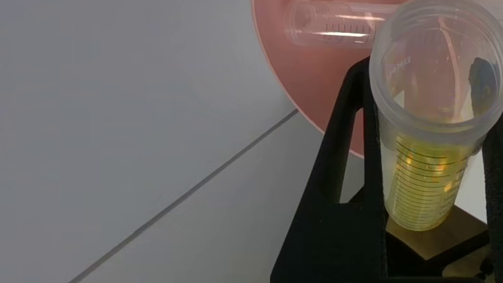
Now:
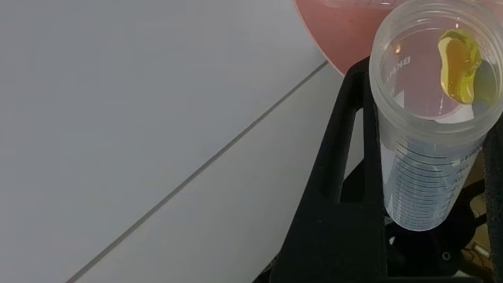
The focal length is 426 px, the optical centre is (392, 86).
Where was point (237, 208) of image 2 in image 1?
[184, 275]
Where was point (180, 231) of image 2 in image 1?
out of view
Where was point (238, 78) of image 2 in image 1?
[194, 124]
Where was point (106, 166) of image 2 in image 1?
[26, 221]
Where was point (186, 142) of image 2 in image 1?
[129, 195]
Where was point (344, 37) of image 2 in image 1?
[312, 78]
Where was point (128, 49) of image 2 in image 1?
[68, 84]
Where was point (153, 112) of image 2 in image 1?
[92, 157]
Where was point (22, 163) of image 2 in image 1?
out of view
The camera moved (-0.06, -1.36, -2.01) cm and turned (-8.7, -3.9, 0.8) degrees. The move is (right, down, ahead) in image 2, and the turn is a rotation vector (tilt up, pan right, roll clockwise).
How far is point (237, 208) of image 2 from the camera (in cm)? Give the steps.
In image 1: (184, 275)
Lens distortion: small
Without the rotation = (184, 275) rotated by (8.7, 3.9, -0.8) degrees = (231, 200)
Shift in y = 200 - 208 = -8 px, too small to triangulate
Estimated depth ~ 48.1 cm
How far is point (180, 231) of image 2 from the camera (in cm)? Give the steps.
In image 1: out of view, so can't triangulate
Estimated depth ~ 41.9 cm
